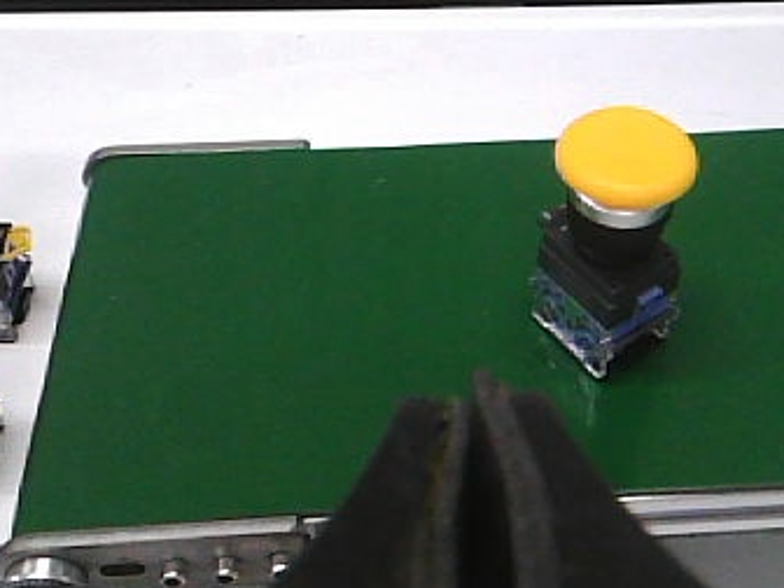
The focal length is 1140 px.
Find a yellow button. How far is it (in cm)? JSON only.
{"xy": [619, 155], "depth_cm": 30.1}
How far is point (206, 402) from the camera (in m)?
0.34
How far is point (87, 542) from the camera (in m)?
0.30
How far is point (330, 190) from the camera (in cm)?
40.0
